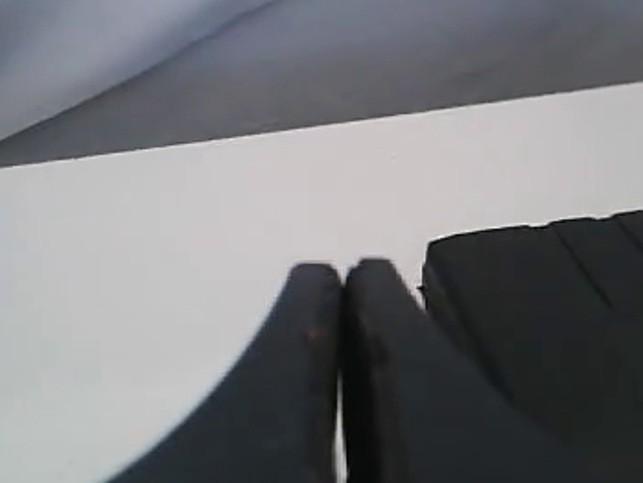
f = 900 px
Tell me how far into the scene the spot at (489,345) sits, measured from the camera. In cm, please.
I'd say 43.1 cm.

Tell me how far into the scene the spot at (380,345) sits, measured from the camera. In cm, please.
I'd say 9.4 cm.

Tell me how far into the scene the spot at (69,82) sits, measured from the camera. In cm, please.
I'd say 89.4 cm.

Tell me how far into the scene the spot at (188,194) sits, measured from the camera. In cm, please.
I'd say 63.0 cm.

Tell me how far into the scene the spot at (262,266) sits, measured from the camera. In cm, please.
I'd say 56.4 cm.

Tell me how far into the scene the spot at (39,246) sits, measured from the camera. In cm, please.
I'd say 58.5 cm.

